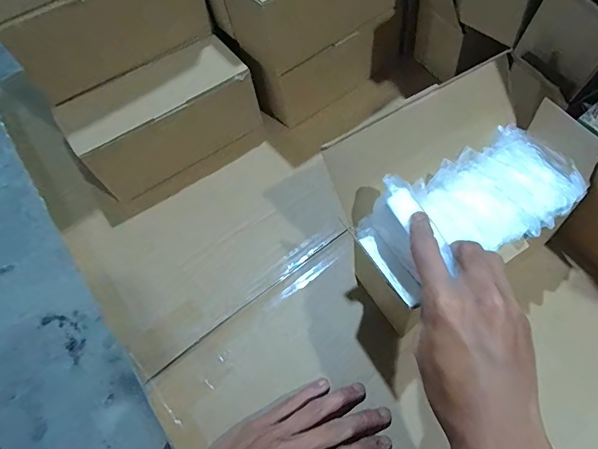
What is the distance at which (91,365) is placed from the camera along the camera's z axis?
3.966 ft

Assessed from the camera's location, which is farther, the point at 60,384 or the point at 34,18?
the point at 60,384

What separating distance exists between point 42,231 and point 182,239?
1.133 metres

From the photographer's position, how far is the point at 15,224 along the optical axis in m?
1.473

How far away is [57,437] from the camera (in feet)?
3.785

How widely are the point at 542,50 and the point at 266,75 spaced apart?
1.050 ft

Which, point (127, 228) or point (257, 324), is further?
point (127, 228)

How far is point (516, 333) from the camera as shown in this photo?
0.239 m

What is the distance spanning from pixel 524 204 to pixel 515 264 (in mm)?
89

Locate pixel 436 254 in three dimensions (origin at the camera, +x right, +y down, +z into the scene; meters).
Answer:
(0.092, 0.020, 0.269)

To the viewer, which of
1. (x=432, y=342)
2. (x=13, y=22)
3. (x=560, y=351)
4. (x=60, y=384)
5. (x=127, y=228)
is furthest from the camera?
(x=60, y=384)

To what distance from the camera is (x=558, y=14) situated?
0.391 meters

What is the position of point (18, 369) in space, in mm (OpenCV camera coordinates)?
(-749, 389, 1227)

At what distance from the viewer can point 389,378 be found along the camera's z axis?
0.409 meters

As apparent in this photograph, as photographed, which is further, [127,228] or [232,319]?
[127,228]

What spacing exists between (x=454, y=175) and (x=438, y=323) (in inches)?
7.86

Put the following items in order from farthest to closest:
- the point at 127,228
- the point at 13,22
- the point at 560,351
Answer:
the point at 127,228
the point at 13,22
the point at 560,351

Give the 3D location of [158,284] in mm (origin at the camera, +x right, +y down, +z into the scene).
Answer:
(-155, 67, 488)

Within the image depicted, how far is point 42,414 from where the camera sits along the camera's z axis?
1.170 m

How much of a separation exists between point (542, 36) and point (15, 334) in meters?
1.455

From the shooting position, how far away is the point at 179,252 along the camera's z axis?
50.7 centimetres

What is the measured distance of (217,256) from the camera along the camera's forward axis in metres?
0.499

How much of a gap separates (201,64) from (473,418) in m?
0.476
